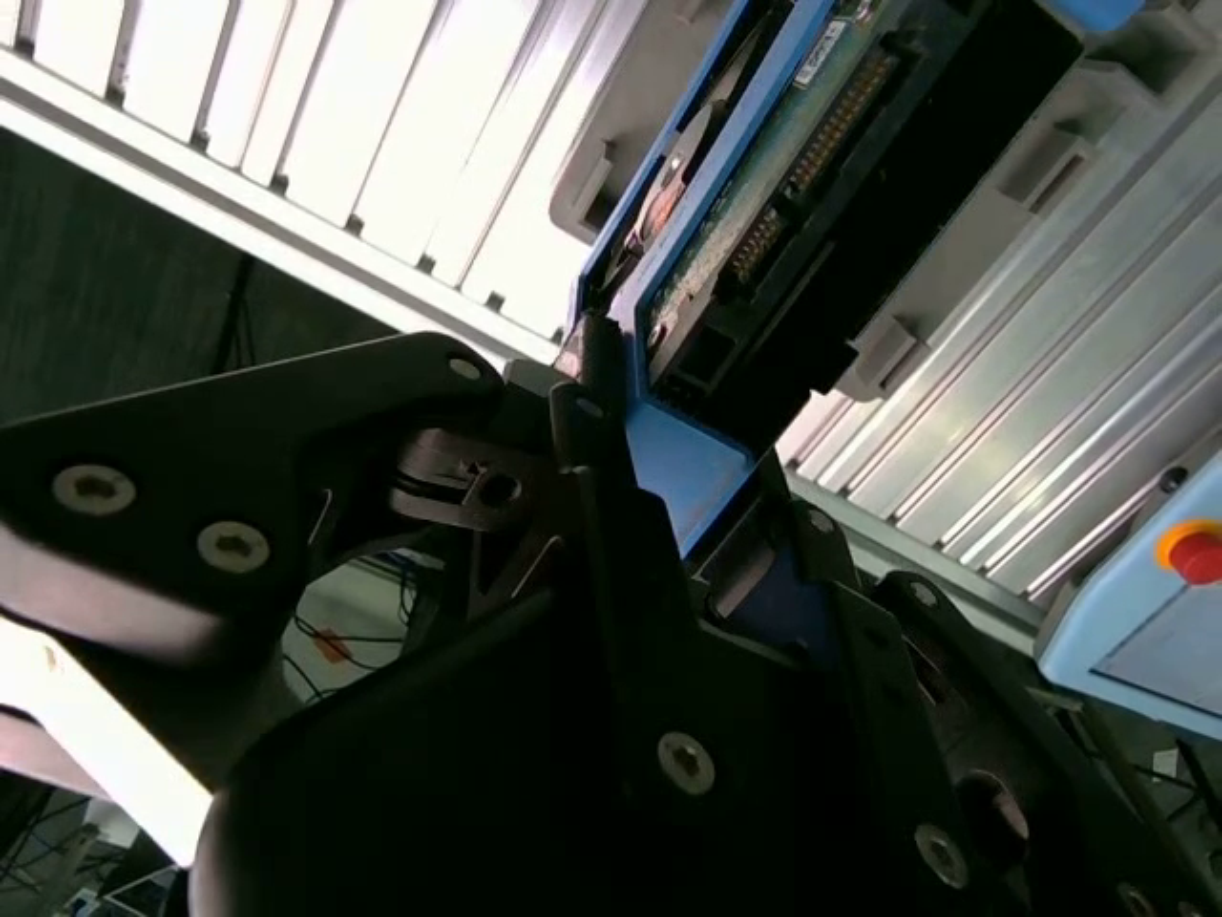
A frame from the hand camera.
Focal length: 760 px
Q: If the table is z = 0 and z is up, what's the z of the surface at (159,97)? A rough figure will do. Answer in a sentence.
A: Its height is 0 millimeters.
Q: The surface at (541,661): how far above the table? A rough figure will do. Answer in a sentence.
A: Its height is 330 millimeters.
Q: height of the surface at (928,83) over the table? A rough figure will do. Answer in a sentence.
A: It's 263 millimeters up.
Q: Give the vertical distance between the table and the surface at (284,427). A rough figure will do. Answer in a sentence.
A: It's 310 millimeters up.
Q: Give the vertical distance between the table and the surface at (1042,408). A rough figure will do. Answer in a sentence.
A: Its height is 0 millimeters.
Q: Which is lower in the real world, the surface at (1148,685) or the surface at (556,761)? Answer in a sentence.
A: The surface at (1148,685) is lower.
